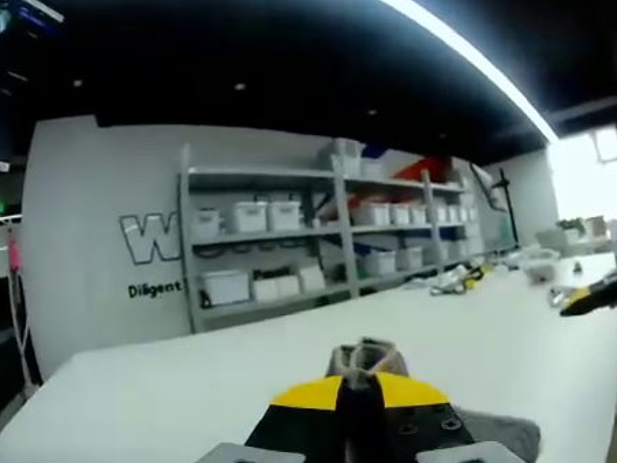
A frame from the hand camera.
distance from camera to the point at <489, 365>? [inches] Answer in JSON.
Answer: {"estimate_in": 14.8}
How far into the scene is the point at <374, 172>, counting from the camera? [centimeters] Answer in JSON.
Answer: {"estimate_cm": 332.7}
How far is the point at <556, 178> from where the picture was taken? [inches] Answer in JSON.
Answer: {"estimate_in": 165.6}
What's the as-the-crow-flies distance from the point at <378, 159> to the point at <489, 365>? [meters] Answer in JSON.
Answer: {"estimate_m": 4.174}
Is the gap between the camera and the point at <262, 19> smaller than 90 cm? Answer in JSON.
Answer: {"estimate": false}
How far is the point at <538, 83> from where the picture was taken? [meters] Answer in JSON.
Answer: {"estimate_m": 2.616}
